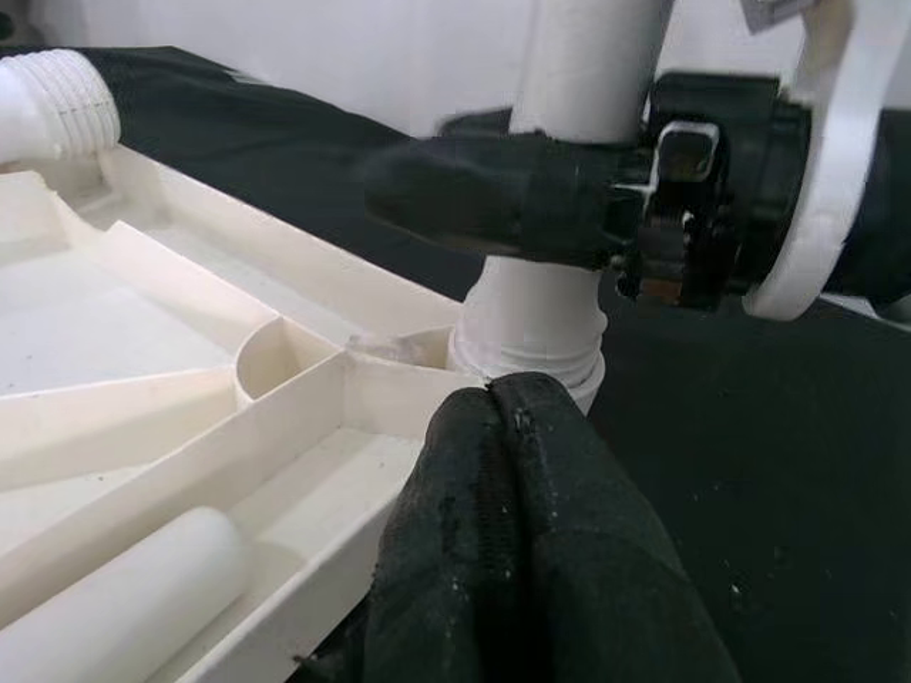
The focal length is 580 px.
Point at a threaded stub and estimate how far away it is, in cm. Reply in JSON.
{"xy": [57, 100], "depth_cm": 27.7}
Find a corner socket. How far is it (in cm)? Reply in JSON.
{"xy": [530, 335], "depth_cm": 17.9}
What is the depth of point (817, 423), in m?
0.251
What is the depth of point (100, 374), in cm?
20.3
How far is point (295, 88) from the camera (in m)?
0.598
